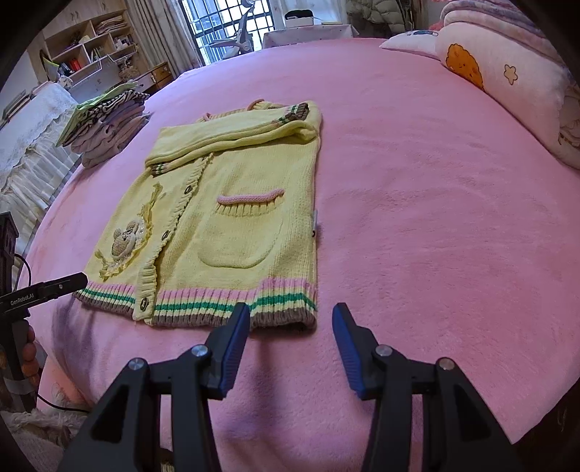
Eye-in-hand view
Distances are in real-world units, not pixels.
Euclidean distance the spot at [451, 330] to the spot at [221, 404]	6.5 in
depth reading for the spot at [451, 330]	4.6 in
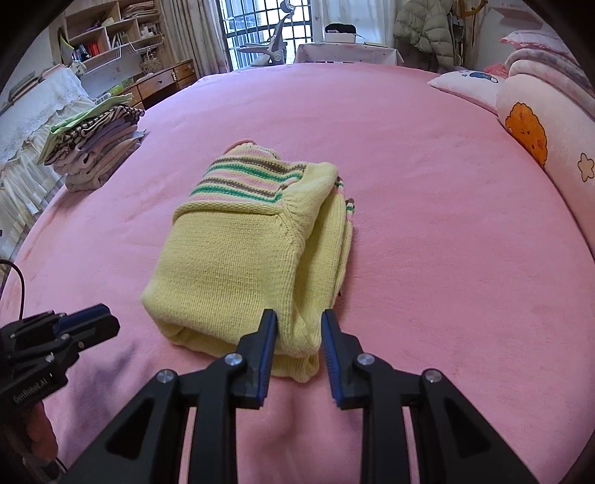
Euclidean distance the spot at [161, 321] to the spot at [236, 258]	3.2 in
depth reading for the spot at [236, 258]	5.9 in
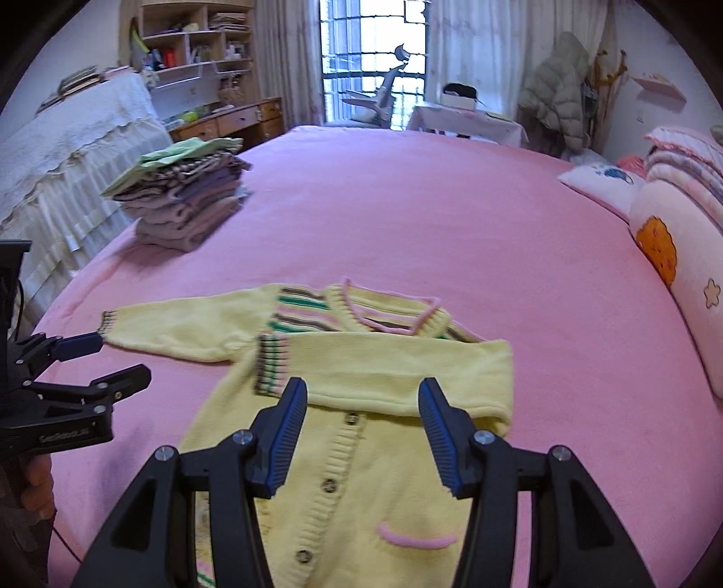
Euclidean distance the spot at [539, 120] to the spot at [373, 314]	80.0 in
depth reading for the spot at [433, 302]	13.1 in
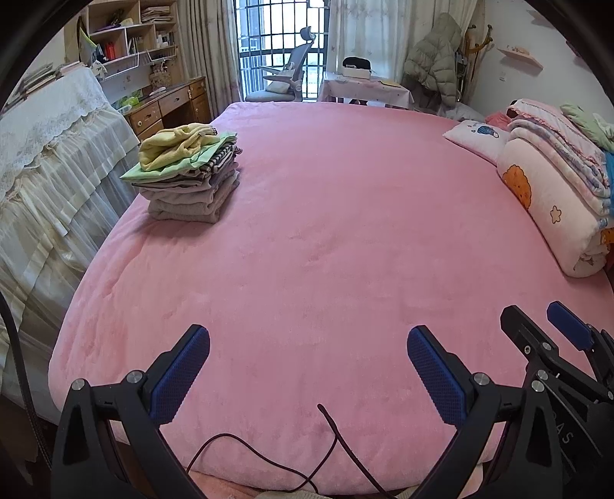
Euclidean distance the spot at [449, 166] to the spot at [164, 241]	43.1 in
depth reading for the spot at [264, 217]	23.4 in
